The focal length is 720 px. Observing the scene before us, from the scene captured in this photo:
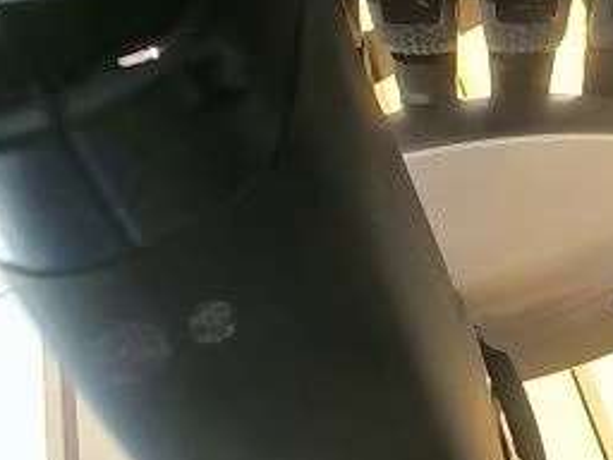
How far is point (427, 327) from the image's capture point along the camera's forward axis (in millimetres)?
69

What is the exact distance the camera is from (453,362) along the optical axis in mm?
73

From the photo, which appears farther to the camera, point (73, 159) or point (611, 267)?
point (611, 267)

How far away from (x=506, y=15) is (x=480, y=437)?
0.247 feet

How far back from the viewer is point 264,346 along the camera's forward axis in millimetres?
64

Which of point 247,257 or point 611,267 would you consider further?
point 611,267

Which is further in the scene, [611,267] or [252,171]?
[611,267]

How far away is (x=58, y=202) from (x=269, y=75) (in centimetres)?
1.8

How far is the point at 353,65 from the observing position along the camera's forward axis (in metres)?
0.065

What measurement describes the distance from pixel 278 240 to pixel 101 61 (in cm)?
1.8

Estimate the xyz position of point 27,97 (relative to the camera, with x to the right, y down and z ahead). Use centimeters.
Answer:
(-1.9, -0.9, 5.7)

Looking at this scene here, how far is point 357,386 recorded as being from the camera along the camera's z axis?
2.63 inches

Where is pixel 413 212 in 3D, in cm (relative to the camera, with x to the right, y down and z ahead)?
(1.1, -0.2, 7.1)

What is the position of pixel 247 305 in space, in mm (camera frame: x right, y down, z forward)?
(-5, 6, 62)

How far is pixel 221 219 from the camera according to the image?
0.059m

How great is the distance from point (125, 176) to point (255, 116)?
0.010m

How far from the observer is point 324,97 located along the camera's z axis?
0.061 metres

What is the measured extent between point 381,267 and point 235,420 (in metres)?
0.019

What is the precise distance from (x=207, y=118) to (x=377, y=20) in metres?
0.076

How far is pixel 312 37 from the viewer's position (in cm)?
6.0

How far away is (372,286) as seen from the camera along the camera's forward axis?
0.213 feet
